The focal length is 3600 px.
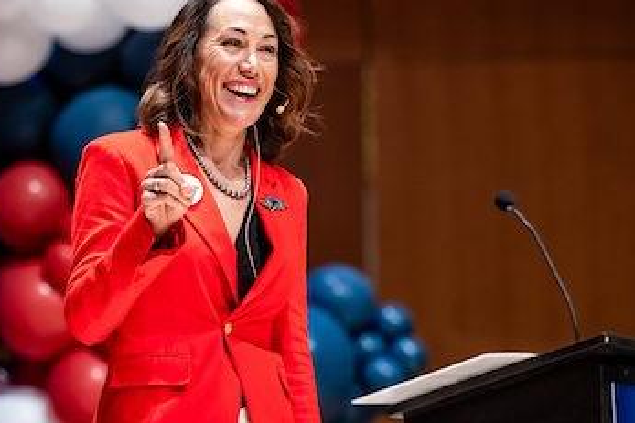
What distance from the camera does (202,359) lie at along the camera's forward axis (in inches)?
200

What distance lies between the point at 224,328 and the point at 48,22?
4.68 m

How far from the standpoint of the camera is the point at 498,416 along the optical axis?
6.32m

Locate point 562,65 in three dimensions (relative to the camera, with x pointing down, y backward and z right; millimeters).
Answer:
(-605, -14894, 1014)

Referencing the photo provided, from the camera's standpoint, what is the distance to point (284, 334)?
5482mm

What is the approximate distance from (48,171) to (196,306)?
16.7 feet

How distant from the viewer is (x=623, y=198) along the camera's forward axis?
14.8 meters

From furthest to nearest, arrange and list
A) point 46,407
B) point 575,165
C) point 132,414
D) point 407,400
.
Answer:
point 575,165 > point 46,407 > point 407,400 > point 132,414

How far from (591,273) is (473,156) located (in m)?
0.68

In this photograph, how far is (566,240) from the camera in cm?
1474

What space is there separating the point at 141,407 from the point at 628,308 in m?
9.78

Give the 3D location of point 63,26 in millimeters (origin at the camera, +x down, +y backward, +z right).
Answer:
(-503, -9800, -693)

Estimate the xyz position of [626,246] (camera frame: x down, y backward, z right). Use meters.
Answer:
(0.14, -14.75, 1.27)

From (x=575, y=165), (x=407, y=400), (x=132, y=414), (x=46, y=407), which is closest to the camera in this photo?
(x=132, y=414)

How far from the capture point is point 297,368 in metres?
5.50

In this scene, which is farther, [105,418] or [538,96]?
[538,96]

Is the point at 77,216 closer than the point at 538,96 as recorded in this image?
Yes

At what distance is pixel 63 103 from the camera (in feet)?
34.6

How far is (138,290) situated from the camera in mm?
4927

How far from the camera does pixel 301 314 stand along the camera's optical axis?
5.55m

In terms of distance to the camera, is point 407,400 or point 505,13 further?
point 505,13

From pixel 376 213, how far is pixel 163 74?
918cm

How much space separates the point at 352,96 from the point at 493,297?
101 centimetres
